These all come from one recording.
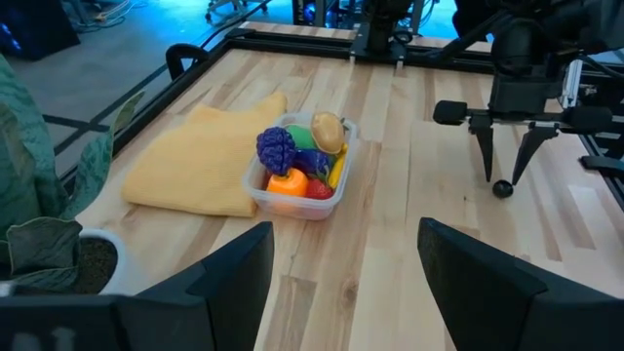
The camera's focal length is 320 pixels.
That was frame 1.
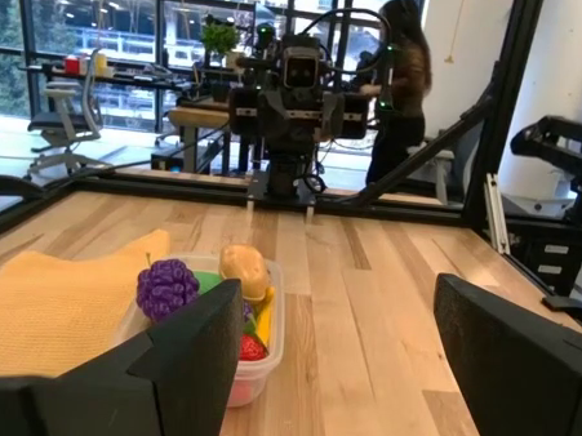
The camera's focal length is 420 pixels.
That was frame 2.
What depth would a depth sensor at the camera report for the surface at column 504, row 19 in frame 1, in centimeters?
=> ~40.7 centimeters
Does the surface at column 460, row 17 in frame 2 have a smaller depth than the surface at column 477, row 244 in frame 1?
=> nope
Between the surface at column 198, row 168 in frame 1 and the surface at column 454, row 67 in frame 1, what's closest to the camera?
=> the surface at column 198, row 168 in frame 1
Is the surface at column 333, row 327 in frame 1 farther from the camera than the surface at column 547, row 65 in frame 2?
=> nope
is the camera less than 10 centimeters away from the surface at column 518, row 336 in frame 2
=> yep
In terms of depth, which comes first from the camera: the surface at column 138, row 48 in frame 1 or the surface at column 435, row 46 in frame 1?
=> the surface at column 435, row 46 in frame 1
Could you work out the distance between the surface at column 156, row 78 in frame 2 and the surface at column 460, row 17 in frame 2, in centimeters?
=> ~321.6 centimeters
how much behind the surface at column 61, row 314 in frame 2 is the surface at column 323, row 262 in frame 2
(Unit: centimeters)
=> ~22.1 centimeters
